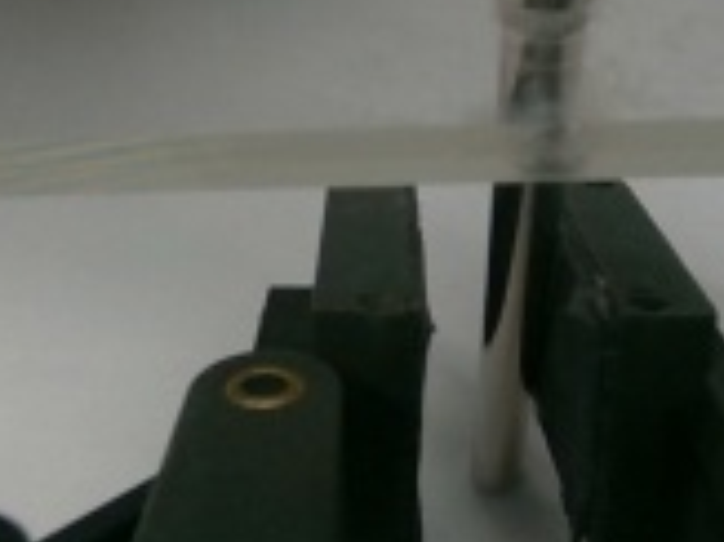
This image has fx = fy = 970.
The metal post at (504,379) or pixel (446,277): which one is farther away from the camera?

pixel (446,277)

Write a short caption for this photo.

Dark gripper jaws sit on either side of a slim metal post beneath a clear sheet.

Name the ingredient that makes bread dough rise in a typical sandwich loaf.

Yeast.

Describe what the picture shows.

A close view shows a dark gripper near a thin metallic post, with the edge of a translucent sheet crossing above and a plain pale surface behind.

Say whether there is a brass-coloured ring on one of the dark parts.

Yes, there is.

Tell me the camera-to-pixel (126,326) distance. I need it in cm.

13.2

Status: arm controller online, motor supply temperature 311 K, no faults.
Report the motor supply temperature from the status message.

The motor supply temperature is 311 K.

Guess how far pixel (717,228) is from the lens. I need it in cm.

13.0

